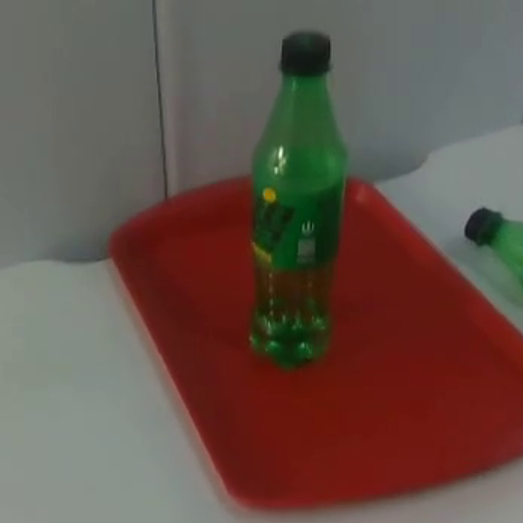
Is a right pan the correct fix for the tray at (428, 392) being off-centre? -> yes
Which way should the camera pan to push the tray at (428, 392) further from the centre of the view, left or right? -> left
